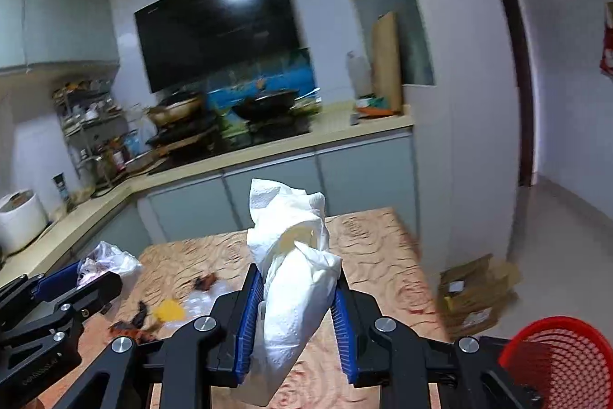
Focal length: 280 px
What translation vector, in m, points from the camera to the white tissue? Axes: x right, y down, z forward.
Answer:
[-0.003, 0.012, 0.105]
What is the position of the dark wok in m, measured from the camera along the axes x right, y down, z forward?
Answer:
[-0.109, -0.409, 1.086]
